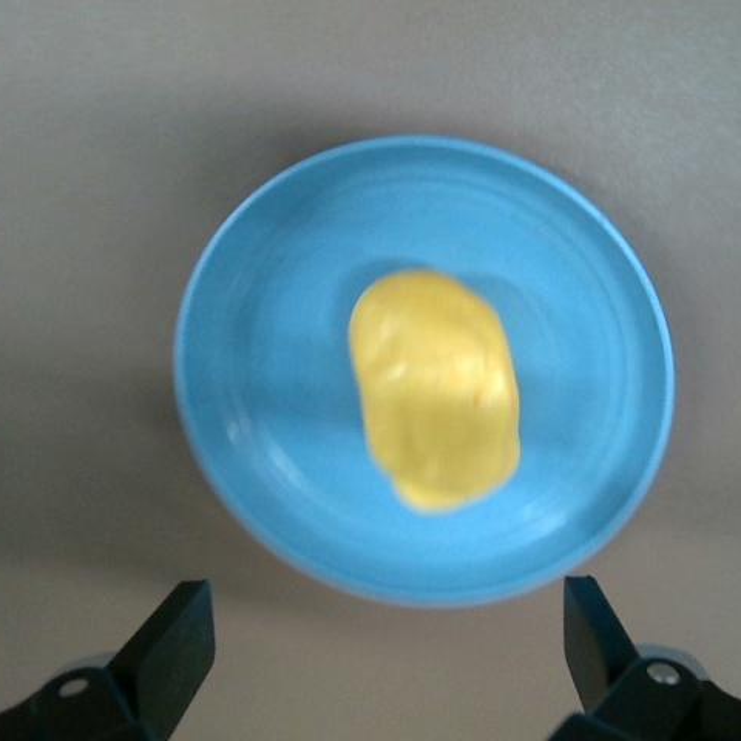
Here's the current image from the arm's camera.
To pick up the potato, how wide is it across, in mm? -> 55 mm
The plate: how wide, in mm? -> 195 mm
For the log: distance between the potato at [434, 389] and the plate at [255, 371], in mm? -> 93 mm
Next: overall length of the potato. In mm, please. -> 88 mm
